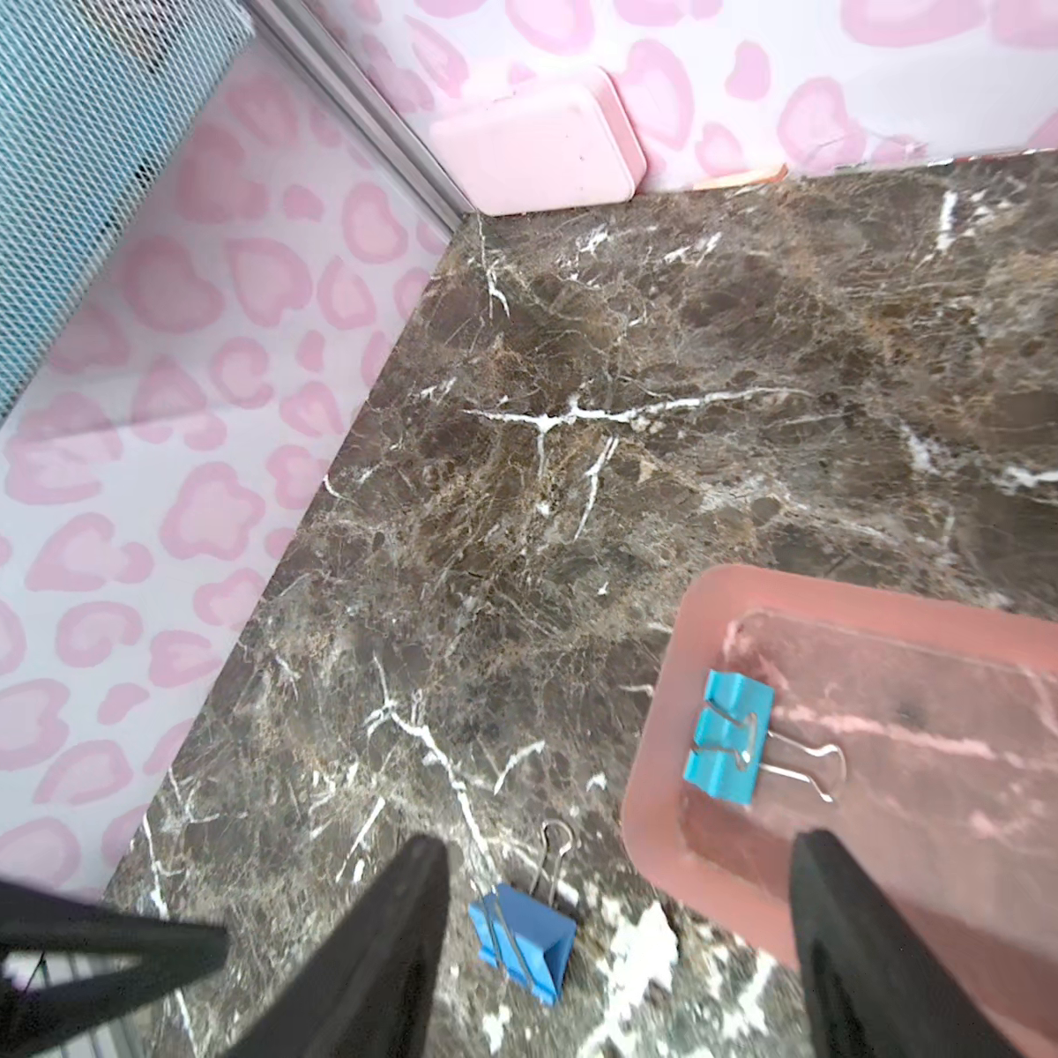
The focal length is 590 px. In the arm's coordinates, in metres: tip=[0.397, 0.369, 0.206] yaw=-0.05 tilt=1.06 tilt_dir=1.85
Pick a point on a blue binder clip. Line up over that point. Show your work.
Blue binder clip: pixel (526, 935)
Spot straight below the gripper: (857, 880)
Gap right in the image ≈ -0.151 m
Gap up in the image ≈ -0.022 m
Image right, in the arm's axes = (cos(yaw), sin(yaw)) = (cos(-0.05), sin(-0.05)) = (0.999, -0.050)
Image up, in the arm's axes = (-sin(yaw), cos(yaw)) = (0.050, 0.999)
Move = gap right × image right + gap up × image up = -0.151 × (0.999, -0.050) + (-0.022) × (0.050, 0.999) = (-0.152, -0.014) m
Goal = tip + move = (0.397, 0.369) + (-0.152, -0.014) = (0.245, 0.355) m
Distance to move = √((-0.152)² + (-0.014)²) = 0.153 m
Lined up before moving (within 0.02 m)? 0.153 ≥ 0.02, so no
